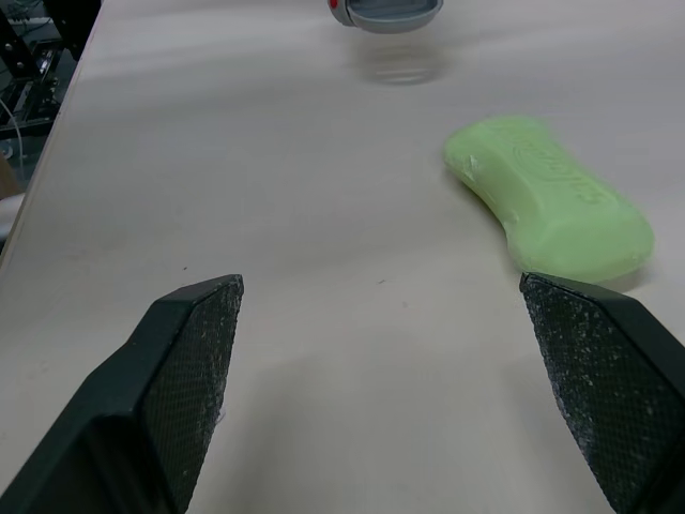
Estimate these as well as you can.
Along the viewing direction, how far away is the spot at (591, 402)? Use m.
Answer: Approximately 0.076 meters.
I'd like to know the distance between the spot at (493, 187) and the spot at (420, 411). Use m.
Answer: Approximately 0.092 meters.
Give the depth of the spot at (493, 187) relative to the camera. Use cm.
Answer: Approximately 16.1 centimeters.
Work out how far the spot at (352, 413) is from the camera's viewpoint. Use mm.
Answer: Approximately 113 millimeters.
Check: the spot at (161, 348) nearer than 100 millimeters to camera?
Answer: Yes.
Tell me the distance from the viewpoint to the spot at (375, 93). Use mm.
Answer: Approximately 242 millimeters.
